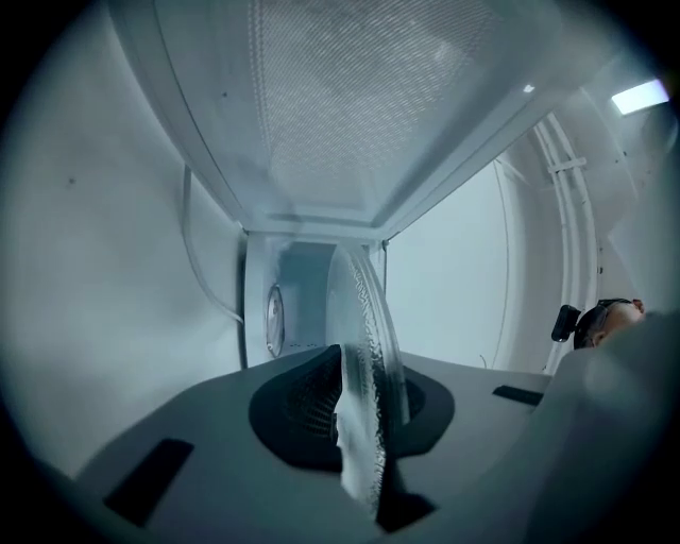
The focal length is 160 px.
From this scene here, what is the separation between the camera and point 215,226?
0.550 feet

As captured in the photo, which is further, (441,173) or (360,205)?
(360,205)

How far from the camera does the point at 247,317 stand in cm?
24.0

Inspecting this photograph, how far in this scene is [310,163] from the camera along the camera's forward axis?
0.379 ft

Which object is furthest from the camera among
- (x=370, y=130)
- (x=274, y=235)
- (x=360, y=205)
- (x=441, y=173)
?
(x=274, y=235)

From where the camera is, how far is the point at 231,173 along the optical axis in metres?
0.11

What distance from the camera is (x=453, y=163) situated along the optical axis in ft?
0.34

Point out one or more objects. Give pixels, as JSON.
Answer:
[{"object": "plate", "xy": [369, 350]}]

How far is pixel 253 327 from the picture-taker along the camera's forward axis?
0.800 feet

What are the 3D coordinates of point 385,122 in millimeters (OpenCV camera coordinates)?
(28, -96, 81)

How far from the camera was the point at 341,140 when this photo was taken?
0.10 metres

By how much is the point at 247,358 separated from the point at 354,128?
1.114 ft

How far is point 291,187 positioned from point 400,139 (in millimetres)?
104

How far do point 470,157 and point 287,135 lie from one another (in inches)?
5.53

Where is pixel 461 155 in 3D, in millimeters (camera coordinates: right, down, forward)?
(95, -91, 93)

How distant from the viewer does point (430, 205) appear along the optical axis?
0.524 feet

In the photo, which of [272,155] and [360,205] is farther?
[360,205]

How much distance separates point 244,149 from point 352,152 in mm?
81
